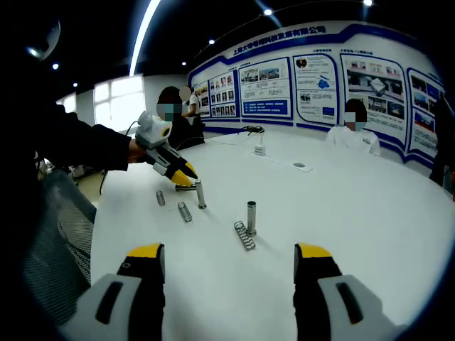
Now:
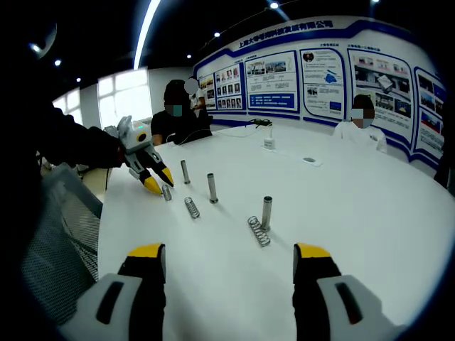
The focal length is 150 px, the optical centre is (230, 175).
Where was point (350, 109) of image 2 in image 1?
[343, 113]
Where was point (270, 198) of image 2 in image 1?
[254, 203]
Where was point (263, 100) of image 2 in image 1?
[256, 107]
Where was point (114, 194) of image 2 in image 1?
[110, 198]
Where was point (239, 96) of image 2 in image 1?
[233, 103]
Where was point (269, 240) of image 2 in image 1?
[254, 244]
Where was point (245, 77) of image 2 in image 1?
[239, 84]
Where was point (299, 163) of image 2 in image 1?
[289, 169]
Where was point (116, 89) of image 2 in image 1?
[112, 96]
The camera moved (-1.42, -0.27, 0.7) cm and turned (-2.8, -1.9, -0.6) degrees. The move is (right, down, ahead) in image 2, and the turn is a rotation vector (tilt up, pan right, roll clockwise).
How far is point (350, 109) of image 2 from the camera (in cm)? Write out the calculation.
In image 1: (343, 113)
Lens distortion: too large to triangulate
Depth ≈ 131.1 cm
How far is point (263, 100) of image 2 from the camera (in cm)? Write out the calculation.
In image 1: (256, 107)
Lens distortion: too large to triangulate
Depth ≈ 246.1 cm
